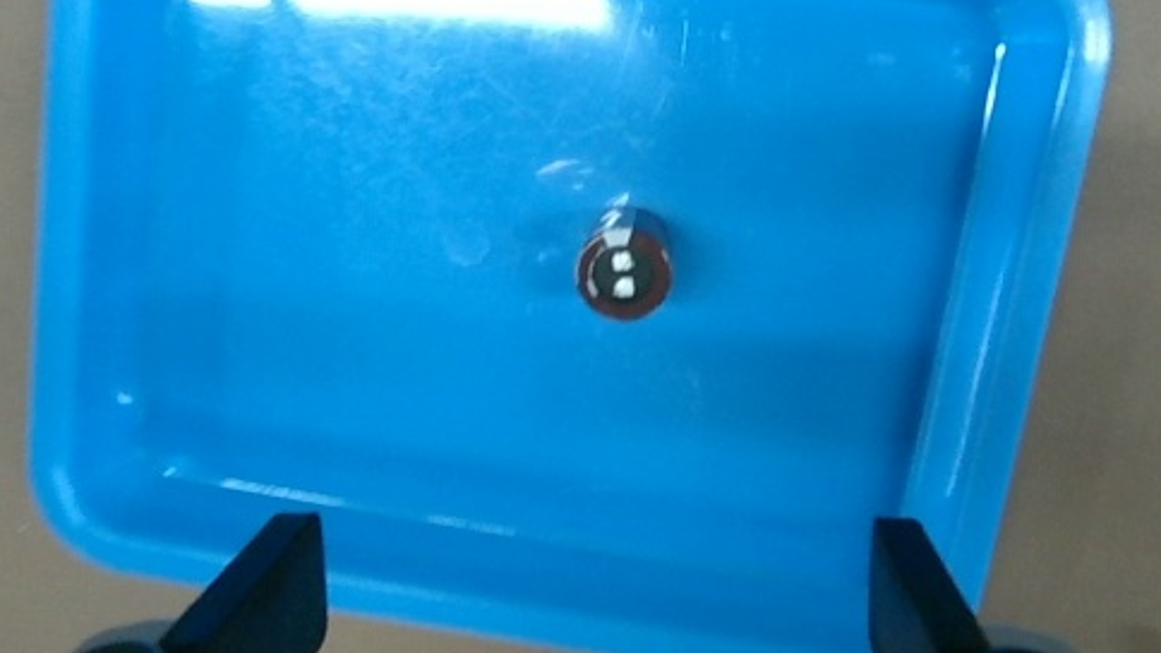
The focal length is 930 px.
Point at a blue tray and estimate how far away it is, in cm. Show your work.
Position in the image: (368, 58)
Edge pixels: (43, 162), (1045, 326)
Size in pixels = sqrt((1045 - 43)^2 + (326 - 162)^2) = 1015 px
Real size: about 33.4 cm
Distance = focal length * real size / size in pixels = 930 * 33.4 / 1015 = 30.6 cm
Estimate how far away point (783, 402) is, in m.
0.337
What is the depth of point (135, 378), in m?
0.338
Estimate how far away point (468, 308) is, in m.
0.334
